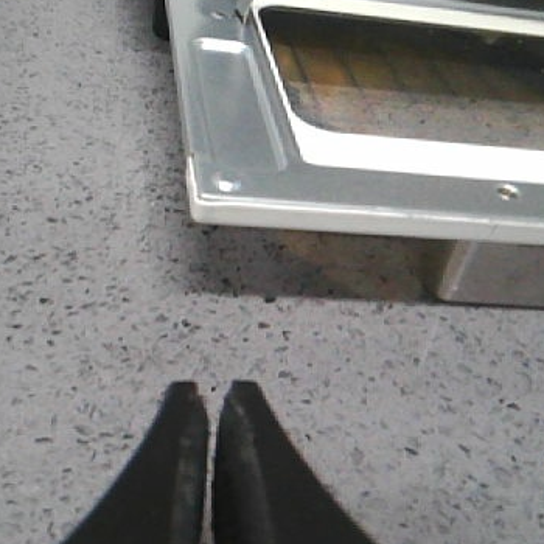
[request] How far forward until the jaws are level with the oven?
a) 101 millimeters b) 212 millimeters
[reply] b
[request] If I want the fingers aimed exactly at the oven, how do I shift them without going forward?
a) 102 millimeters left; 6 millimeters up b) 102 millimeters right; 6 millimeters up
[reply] b
